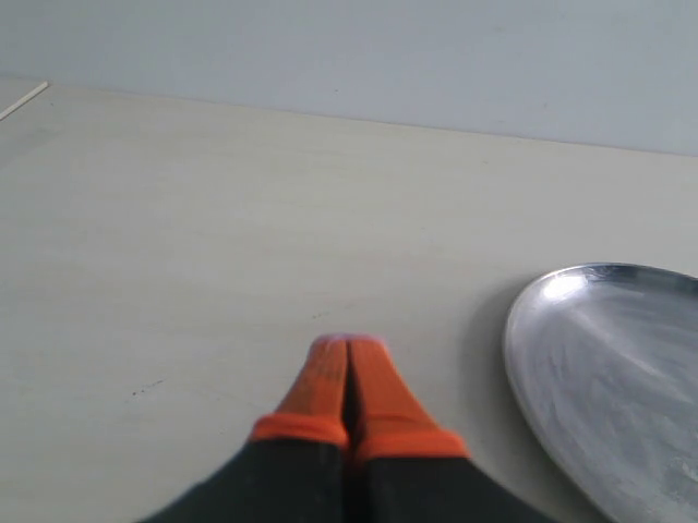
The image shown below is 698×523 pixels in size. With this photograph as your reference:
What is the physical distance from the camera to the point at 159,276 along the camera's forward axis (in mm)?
395

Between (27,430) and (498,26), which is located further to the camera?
(498,26)

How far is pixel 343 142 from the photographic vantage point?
0.61 metres

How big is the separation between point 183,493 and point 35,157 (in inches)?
15.14

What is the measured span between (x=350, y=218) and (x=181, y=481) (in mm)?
268

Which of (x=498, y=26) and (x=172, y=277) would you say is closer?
(x=172, y=277)

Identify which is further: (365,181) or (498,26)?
(498,26)

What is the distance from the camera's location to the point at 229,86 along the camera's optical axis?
0.65m

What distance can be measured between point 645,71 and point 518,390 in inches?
18.59

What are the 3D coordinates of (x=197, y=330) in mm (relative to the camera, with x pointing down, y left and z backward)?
(62, 98, -355)

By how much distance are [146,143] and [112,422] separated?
34.2 centimetres

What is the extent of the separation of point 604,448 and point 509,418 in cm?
5.4

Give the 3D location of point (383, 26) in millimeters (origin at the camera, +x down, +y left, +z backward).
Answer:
(-236, -41, -605)

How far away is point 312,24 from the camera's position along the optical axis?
23.92 inches

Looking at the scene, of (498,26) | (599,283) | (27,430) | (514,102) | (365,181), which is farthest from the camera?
(514,102)

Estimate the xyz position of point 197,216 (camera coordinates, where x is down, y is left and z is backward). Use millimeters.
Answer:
(-18, 128, -462)

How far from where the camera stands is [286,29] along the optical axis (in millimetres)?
612

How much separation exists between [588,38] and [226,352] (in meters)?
0.52

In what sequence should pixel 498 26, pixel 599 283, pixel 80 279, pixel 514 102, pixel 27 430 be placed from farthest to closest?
pixel 514 102 → pixel 498 26 → pixel 599 283 → pixel 80 279 → pixel 27 430

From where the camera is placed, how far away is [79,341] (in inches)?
13.35

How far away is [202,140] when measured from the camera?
0.58 metres

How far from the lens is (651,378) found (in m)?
0.36

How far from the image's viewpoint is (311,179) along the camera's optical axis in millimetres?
535
